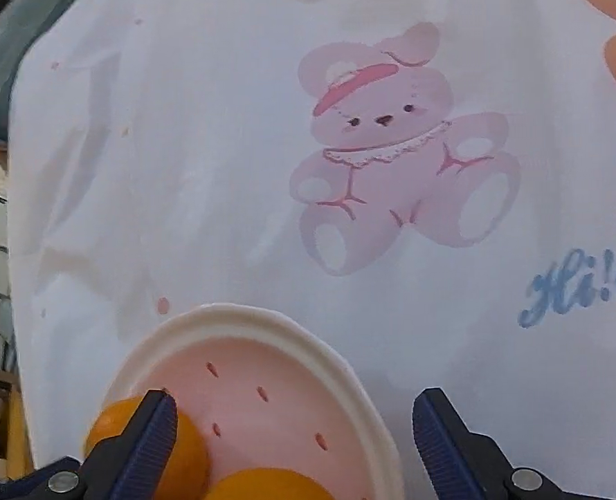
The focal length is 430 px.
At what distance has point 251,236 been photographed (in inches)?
8.84

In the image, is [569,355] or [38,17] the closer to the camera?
[569,355]

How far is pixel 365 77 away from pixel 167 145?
15.8 centimetres

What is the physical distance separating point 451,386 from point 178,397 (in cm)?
14.6

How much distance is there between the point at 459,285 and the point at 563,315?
4.2 centimetres

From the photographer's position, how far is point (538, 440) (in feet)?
0.37

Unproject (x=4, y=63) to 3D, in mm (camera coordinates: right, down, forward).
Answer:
(-340, -222, 362)

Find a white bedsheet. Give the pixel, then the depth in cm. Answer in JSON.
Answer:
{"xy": [242, 34], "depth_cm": 29.6}

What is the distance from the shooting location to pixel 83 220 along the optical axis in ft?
1.04

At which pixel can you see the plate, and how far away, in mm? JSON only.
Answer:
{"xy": [381, 449], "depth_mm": 134}

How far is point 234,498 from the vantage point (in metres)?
0.13

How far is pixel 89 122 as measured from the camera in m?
0.35

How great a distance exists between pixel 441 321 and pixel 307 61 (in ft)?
0.60

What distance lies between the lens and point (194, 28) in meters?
0.34

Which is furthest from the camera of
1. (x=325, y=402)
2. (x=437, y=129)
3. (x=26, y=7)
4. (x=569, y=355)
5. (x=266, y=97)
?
(x=26, y=7)

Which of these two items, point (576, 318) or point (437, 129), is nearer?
point (576, 318)

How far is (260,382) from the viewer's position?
191mm

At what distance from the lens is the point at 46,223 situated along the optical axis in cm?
33.0

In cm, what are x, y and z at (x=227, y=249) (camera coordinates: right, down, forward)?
(-4.4, -0.1, 23.1)

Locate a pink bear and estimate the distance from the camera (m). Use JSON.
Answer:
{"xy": [381, 138], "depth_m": 0.200}
